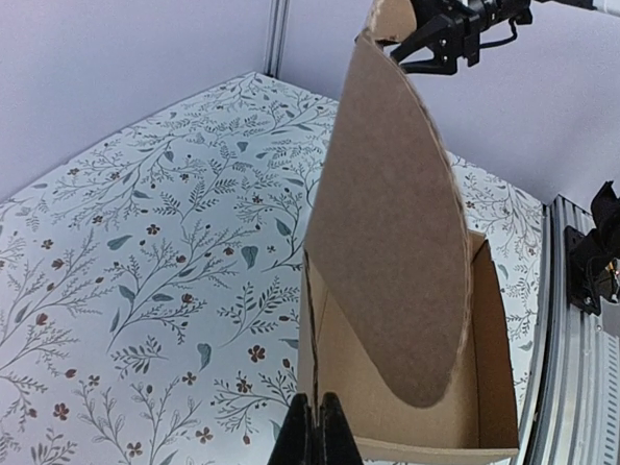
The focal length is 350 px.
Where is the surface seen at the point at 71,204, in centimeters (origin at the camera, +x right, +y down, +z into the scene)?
(-32.3, -3.6, 40.6)

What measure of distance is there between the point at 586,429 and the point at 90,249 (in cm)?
62.6

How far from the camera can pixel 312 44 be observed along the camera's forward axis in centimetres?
74.7

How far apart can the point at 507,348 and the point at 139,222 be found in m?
0.435

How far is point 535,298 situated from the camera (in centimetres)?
41.9

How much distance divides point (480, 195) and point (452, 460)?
454mm

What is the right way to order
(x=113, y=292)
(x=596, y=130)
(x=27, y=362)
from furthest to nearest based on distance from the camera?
(x=596, y=130), (x=113, y=292), (x=27, y=362)

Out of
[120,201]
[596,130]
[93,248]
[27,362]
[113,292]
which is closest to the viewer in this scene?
[27,362]

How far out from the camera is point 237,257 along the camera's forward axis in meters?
0.398

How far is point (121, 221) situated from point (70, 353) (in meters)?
0.182

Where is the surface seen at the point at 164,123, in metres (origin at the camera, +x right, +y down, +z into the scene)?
(-0.257, -0.191, 0.570)

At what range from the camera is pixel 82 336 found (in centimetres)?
29.3

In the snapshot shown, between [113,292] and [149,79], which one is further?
[149,79]

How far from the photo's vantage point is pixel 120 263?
0.361 m

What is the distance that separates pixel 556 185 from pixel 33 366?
0.901m

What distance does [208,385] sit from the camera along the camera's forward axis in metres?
0.290

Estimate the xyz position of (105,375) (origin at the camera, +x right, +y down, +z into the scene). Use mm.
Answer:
(-188, 133, 273)

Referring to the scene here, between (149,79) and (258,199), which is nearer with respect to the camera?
(258,199)

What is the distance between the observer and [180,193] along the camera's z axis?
17.87 inches

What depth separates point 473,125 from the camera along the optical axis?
2.166ft

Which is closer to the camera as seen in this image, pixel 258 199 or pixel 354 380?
pixel 354 380

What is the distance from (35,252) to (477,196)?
66.8 centimetres

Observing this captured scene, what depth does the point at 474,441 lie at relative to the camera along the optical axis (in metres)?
0.276
